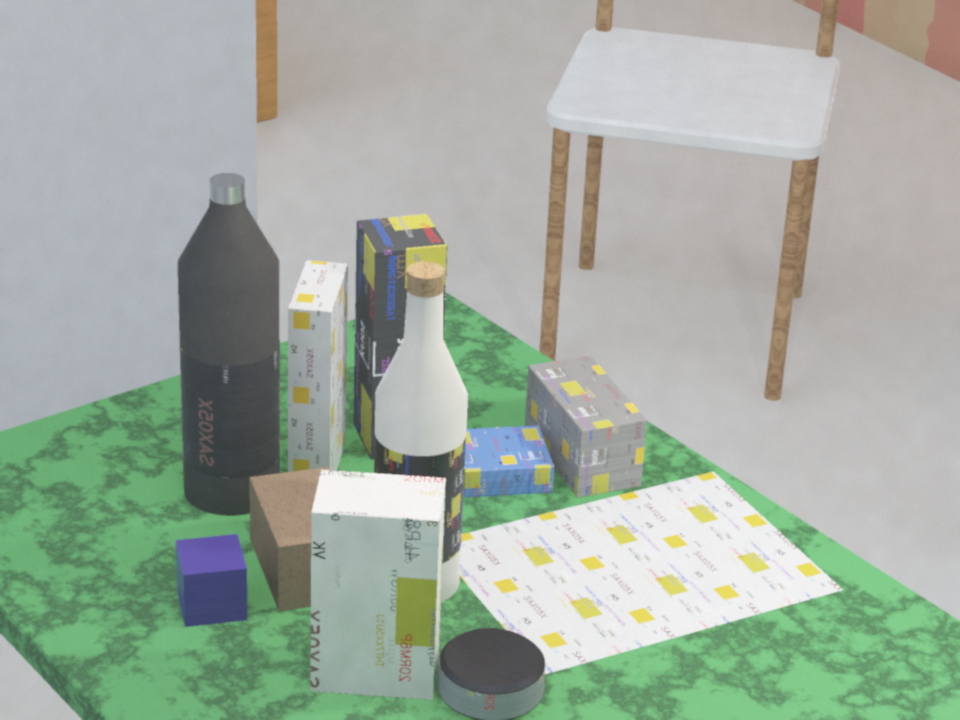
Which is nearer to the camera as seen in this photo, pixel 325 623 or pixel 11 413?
pixel 325 623

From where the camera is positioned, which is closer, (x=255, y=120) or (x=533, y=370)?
(x=533, y=370)

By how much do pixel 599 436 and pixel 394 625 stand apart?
357 millimetres

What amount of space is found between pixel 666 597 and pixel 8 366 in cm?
162.0

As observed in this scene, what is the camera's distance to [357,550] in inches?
66.55

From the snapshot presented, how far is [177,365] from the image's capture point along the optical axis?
3455 mm

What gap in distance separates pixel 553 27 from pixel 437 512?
3533 mm

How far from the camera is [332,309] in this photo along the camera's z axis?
192.8 cm

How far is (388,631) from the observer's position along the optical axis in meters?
1.726

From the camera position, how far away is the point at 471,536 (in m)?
1.963

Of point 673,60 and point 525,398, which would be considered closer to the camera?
point 525,398

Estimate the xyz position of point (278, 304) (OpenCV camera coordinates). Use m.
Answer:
(-0.176, -0.048, 1.915)

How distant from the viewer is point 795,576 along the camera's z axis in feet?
6.331

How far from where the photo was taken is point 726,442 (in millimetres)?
3496

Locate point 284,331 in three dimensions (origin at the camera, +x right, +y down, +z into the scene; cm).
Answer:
(-33.4, -4.9, 375.7)

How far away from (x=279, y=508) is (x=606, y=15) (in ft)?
6.786

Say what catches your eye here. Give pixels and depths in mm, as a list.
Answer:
- can [491,674]: 1732 mm

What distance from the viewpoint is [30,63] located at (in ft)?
10.052
